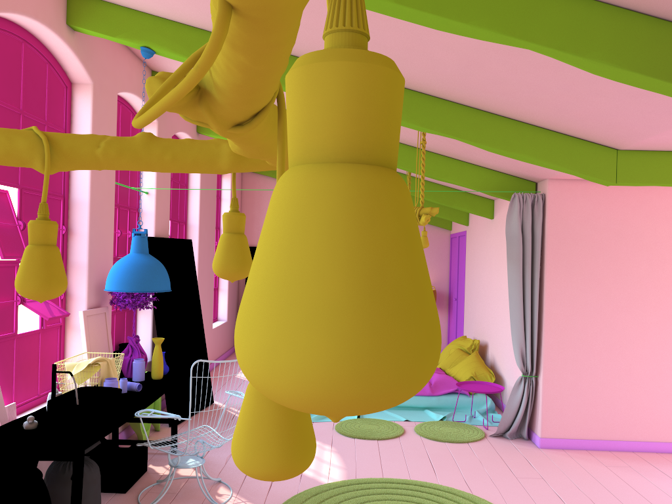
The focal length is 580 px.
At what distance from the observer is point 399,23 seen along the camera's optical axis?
3.50 m

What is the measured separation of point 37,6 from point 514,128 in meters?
3.75

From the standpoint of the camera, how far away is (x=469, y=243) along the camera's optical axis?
408 inches

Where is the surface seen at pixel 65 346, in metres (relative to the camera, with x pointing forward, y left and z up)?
(5.28, 2.45, -0.80)

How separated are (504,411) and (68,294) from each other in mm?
4739

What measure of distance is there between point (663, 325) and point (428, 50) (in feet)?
14.4

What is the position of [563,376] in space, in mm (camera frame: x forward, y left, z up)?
(6325, -2471, -1279)

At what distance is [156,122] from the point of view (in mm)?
7041

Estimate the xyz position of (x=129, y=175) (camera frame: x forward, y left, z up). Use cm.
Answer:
(675, 239, 96)

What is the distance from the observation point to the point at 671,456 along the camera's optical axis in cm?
618

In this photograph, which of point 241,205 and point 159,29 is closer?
point 159,29

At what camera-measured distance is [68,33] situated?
15.7ft

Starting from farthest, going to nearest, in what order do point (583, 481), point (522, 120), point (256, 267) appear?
point (583, 481), point (522, 120), point (256, 267)

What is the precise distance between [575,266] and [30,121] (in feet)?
17.9

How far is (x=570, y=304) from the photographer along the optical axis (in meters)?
6.32

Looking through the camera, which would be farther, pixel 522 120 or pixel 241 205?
pixel 241 205

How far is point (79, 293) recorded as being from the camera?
527cm

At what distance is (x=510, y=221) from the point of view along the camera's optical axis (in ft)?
21.2

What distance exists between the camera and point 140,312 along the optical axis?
7.05 meters

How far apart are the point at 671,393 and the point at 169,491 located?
207 inches

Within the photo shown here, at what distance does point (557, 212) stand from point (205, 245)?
553 centimetres

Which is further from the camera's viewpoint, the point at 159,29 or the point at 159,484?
the point at 159,484

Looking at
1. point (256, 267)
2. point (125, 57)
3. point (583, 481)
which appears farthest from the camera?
point (125, 57)
